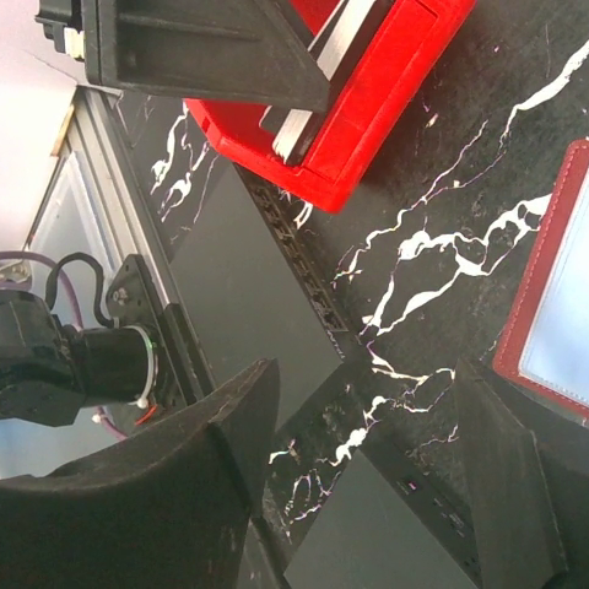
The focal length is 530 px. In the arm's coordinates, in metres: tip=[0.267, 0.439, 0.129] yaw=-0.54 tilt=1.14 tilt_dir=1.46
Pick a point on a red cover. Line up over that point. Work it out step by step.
Red cover: at (583, 147)
Spot straight below the gripper: (520, 362)
Gap right in the picture ≈ 0.029 m
Gap up in the picture ≈ 0.086 m
Picture right, in the arm's axes = (cos(yaw), sin(yaw)) = (cos(-0.54), sin(-0.54)) = (0.858, -0.514)
Picture up, in the arm's axes = (-sin(yaw), cos(yaw)) = (0.514, 0.858)
Move = gap right · picture right + gap up · picture up = 0.029 · (0.858, -0.514) + 0.086 · (0.514, 0.858) = (0.069, 0.059) m
New position = tip + move = (0.267, 0.439) + (0.069, 0.059) = (0.336, 0.498) m
Distance to move = √(0.069² + 0.059²) = 0.091 m
Already lined up (within 0.02 m)? 0.091 ≥ 0.02, so no
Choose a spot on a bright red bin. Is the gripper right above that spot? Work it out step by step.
Bright red bin: at (384, 68)
Spot straight below the gripper: (520, 362)
Gap right in the picture ≈ -0.041 m
Gap up in the picture ≈ 0.129 m
Picture right, in the arm's axes = (cos(yaw), sin(yaw)) = (cos(-0.54), sin(-0.54)) = (0.858, -0.514)
Picture up, in the arm's axes = (-sin(yaw), cos(yaw)) = (0.514, 0.858)
Move = gap right · picture right + gap up · picture up = -0.041 · (0.858, -0.514) + 0.129 · (0.514, 0.858) = (0.031, 0.132) m
New position = tip + move = (0.267, 0.439) + (0.031, 0.132) = (0.298, 0.571) m
Distance to move = √(0.031² + 0.132²) = 0.136 m
Lined up (within 0.02 m)? 0.136 ≥ 0.02, so no
